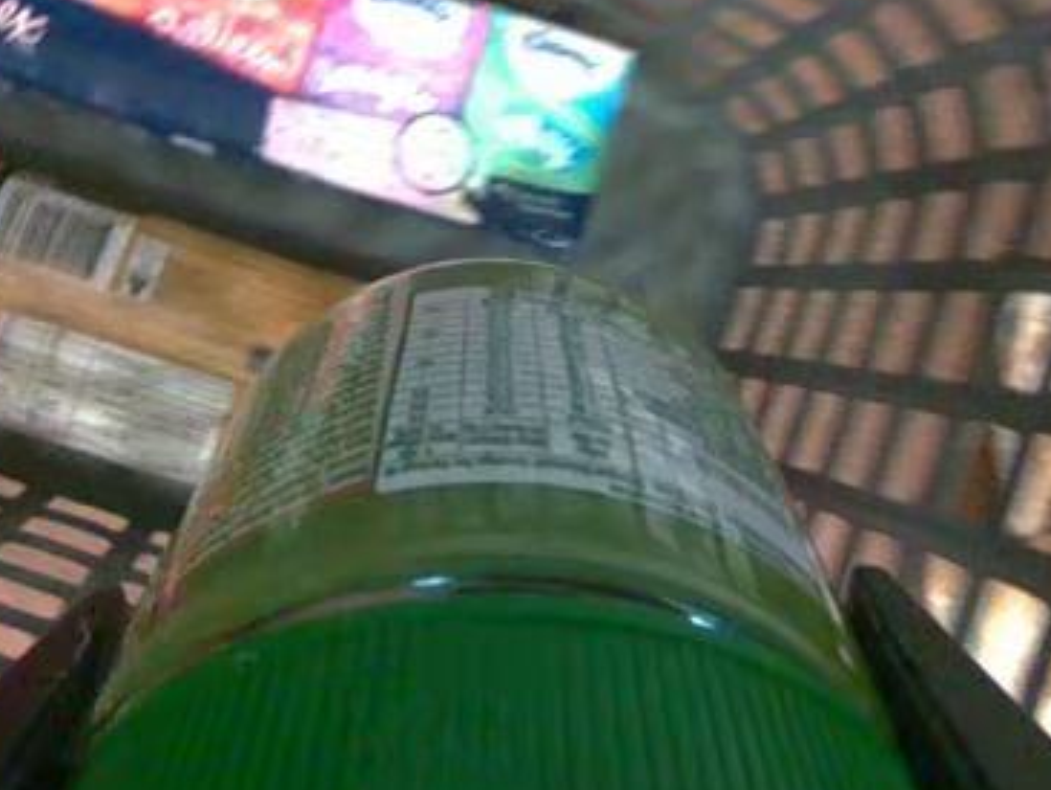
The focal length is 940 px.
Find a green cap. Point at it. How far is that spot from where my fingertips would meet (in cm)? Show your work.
Where the fingertips would meet: at (497, 626), depth ≈ 9.5 cm
Green cap: at (466, 699), depth ≈ 5.6 cm
Ahead = object depth − fingertip depth = 5.6 − 9.5 = -3.9 cm
Right of the fingertips ≈ -0.2 cm
Down from the fingertips ≈ -1.0 cm
Distance = √(ahead² + right² + down²) = √((-3.9)² + (-0.2)² + (-1.0)²) = 4.0 cm
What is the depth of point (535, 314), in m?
0.097
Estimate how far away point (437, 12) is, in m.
0.307
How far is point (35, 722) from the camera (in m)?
0.064
